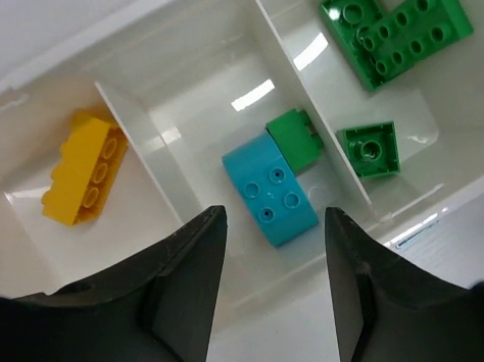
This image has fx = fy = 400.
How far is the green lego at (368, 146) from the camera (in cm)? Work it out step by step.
True size: about 3.3 cm
Opposite edges: (365, 125), (373, 176)
Size in pixels = sqrt((373 - 365)^2 + (176 - 125)^2) = 52 px
Distance from the camera = focal length * true size / size in pixels = 400 * 3.3 / 52 = 25.4 cm
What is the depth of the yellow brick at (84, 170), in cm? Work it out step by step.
True size: about 6.5 cm
Opposite edges: (64, 223), (104, 119)
Size in pixels = sqrt((104 - 64)^2 + (223 - 119)^2) = 111 px
Distance from the camera = focal length * true size / size in pixels = 400 * 6.5 / 111 = 23.4 cm
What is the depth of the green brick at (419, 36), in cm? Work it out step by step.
True size: about 3.0 cm
Opposite edges: (400, 4), (430, 55)
Size in pixels = sqrt((430 - 400)^2 + (55 - 4)^2) = 59 px
Distance from the camera = focal length * true size / size in pixels = 400 * 3.0 / 59 = 20.3 cm
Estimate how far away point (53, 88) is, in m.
0.191
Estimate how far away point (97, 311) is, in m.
0.052
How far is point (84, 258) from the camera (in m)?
0.263
